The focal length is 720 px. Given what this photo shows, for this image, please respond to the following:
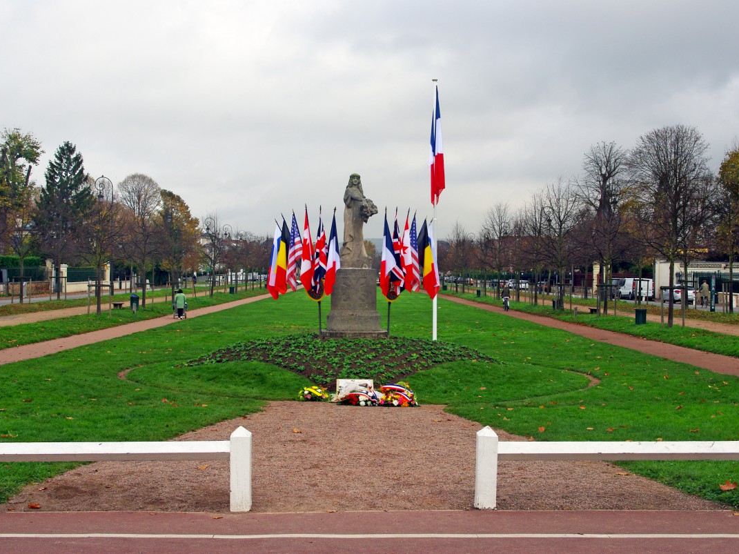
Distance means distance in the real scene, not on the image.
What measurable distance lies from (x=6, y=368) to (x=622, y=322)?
2550 centimetres

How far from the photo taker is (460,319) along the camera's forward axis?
3647cm

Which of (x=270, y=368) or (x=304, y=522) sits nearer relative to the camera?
(x=304, y=522)

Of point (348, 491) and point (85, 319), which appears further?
point (85, 319)

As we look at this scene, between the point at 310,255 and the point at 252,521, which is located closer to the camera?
the point at 252,521

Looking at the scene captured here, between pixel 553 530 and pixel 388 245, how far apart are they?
42.5 ft

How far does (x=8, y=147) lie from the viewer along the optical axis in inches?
2595

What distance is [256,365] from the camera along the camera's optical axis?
54.5 ft

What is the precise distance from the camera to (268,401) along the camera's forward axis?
14.2 meters

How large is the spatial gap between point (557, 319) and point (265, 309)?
17479 millimetres

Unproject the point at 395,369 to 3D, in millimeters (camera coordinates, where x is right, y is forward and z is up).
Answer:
(580, 16269, -2101)

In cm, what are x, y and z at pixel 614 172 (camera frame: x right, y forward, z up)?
(2578, 7554, 1104)

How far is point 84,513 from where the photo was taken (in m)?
6.70

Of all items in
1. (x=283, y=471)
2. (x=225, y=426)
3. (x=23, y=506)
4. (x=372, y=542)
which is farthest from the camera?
(x=225, y=426)

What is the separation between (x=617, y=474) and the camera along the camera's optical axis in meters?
8.63

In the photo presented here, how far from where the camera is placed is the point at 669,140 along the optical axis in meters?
48.8

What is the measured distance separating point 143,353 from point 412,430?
1217 centimetres

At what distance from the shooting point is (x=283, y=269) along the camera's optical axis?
18502 mm

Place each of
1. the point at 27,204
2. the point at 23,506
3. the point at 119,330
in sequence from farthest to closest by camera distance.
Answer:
the point at 27,204 → the point at 119,330 → the point at 23,506

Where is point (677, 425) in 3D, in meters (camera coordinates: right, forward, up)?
(4.76, 11.08, -2.29)

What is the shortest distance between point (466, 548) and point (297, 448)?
450cm

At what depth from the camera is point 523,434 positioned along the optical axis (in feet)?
35.4

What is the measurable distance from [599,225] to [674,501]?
43733mm
